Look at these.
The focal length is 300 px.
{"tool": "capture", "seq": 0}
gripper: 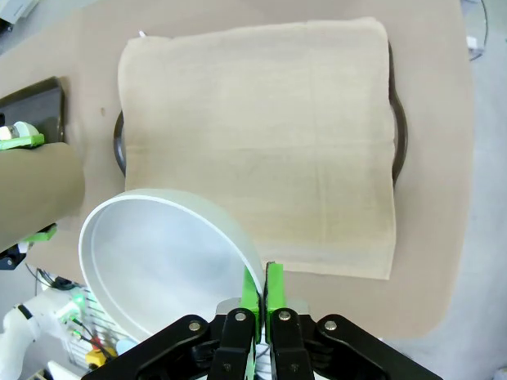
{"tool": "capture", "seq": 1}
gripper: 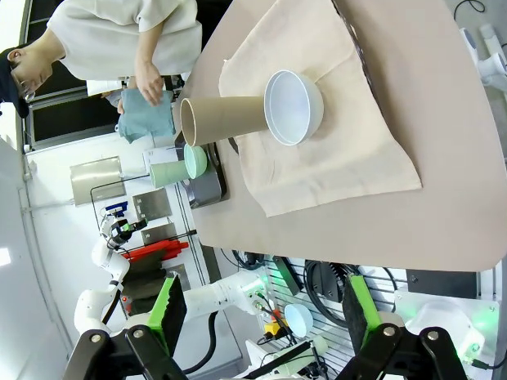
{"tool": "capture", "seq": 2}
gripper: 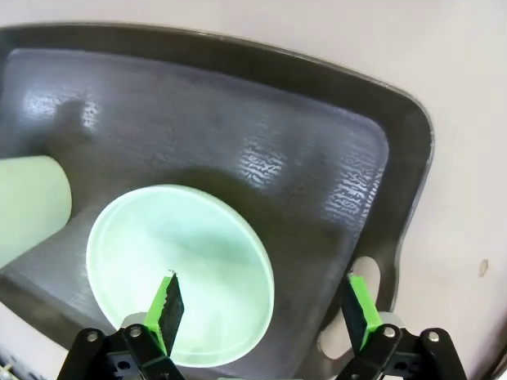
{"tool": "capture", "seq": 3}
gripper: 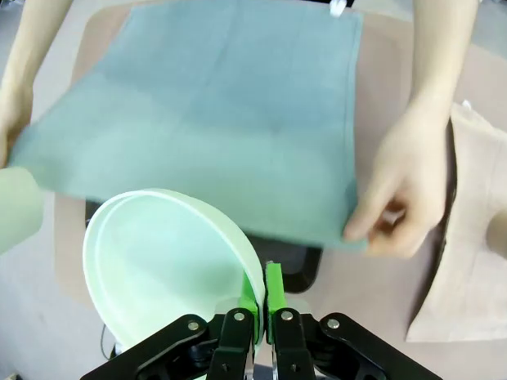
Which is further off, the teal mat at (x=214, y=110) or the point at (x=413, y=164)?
teal mat at (x=214, y=110)
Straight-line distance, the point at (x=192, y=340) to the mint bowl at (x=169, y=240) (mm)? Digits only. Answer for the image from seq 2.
66
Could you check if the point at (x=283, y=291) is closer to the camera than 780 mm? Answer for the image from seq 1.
No
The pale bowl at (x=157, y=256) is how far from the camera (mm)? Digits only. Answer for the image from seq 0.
168
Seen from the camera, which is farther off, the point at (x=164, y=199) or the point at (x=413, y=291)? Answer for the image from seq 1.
point at (x=164, y=199)
